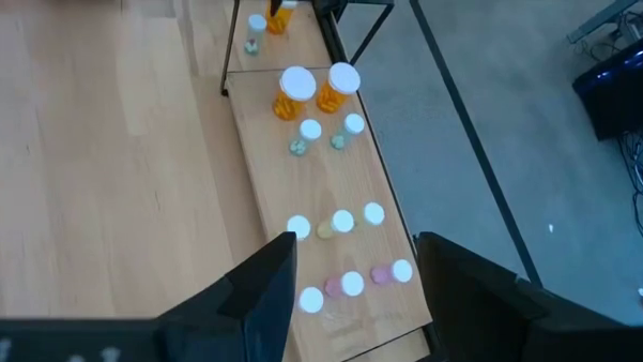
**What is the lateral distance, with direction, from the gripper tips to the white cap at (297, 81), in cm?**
Left: 3.6 centimetres

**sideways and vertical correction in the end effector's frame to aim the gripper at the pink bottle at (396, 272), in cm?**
Right: 8.1 centimetres, then down: 17.8 centimetres

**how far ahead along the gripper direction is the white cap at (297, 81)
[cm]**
35.5 centimetres

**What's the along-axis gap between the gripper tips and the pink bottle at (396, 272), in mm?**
248 millimetres

